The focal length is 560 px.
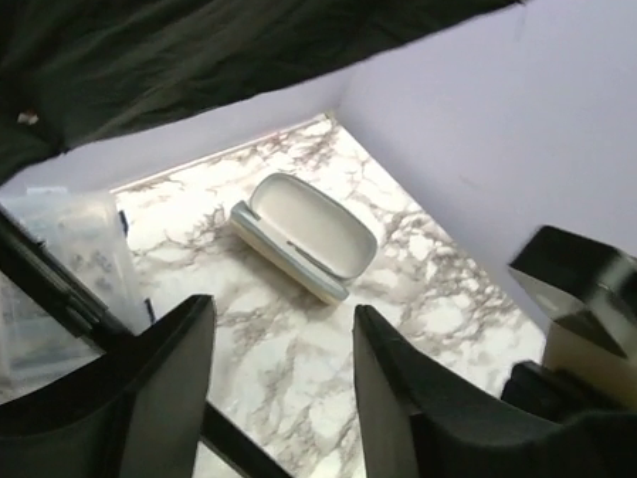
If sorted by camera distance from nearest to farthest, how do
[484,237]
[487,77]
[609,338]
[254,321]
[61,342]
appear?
[609,338] < [61,342] < [254,321] < [487,77] < [484,237]

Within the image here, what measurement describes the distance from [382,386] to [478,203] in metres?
0.82

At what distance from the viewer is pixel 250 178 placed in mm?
798

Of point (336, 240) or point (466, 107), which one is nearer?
point (336, 240)

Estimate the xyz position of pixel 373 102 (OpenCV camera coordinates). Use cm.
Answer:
(9.3, -22.9, 94.4)

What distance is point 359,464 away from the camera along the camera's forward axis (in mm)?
601

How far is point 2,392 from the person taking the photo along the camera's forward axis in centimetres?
49.8

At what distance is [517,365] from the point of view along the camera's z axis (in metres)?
0.23

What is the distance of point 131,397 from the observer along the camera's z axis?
81mm

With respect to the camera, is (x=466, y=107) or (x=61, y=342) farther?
(x=466, y=107)

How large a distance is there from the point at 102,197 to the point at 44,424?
23.89 inches

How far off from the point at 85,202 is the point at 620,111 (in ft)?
2.17

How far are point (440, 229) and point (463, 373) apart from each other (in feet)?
0.83

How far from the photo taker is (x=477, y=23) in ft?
2.58

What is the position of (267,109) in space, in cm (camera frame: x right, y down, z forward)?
(-7.7, -19.3, 83.5)

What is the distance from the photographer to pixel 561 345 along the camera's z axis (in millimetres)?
224

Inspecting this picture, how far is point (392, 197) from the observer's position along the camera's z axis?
902mm

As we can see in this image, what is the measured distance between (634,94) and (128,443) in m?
0.77

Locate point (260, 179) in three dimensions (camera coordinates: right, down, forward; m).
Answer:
(-0.084, -0.086, 0.804)

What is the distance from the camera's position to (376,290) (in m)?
0.77

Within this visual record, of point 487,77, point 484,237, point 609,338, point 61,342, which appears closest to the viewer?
point 609,338

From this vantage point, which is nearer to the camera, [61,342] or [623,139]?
[61,342]

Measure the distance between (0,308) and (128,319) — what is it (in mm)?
118
